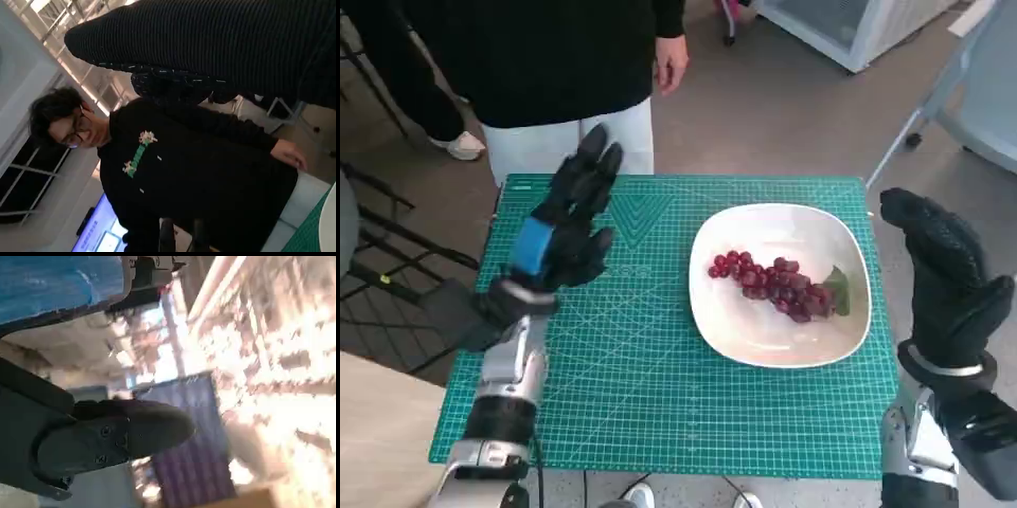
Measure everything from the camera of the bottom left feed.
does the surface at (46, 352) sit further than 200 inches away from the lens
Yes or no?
no
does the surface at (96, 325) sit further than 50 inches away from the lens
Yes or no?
yes
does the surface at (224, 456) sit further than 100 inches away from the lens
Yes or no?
no
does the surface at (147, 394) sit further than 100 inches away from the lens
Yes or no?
no
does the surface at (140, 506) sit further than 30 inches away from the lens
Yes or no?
yes
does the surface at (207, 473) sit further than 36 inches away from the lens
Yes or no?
yes
